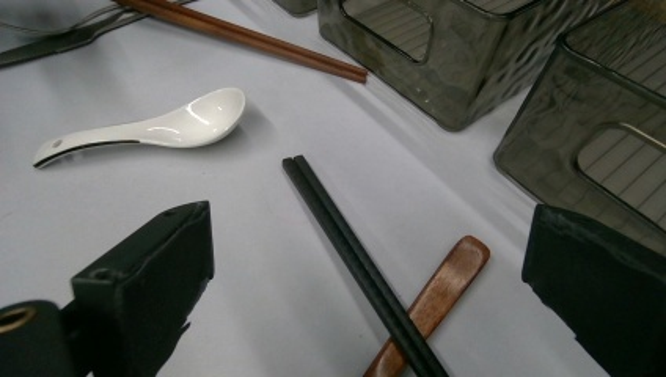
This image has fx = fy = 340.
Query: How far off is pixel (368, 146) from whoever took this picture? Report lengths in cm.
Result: 21.1 cm
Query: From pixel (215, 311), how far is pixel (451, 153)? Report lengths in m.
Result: 0.156 m
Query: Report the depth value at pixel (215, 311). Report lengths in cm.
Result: 15.7 cm
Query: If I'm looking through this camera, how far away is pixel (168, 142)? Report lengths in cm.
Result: 20.4 cm
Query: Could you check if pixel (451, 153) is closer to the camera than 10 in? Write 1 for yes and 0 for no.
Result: 1
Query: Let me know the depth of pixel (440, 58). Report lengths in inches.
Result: 7.5 in
